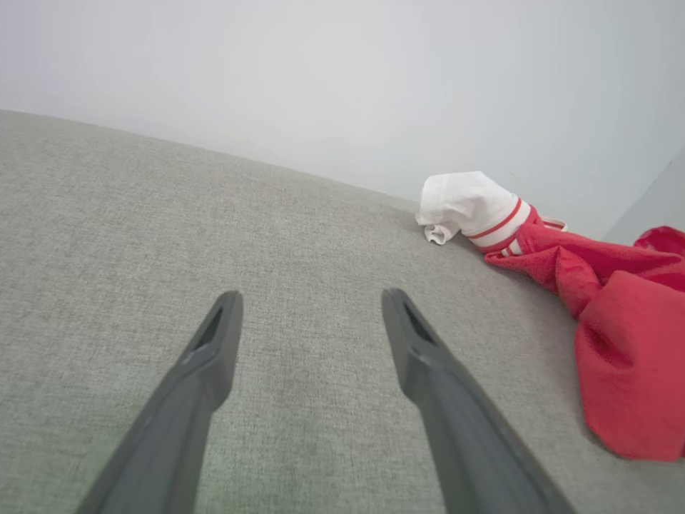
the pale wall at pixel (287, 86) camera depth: 43.3cm
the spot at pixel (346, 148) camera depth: 49.5cm
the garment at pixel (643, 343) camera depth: 19.8cm
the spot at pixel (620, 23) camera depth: 45.3cm
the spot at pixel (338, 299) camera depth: 22.0cm
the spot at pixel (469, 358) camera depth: 21.7cm
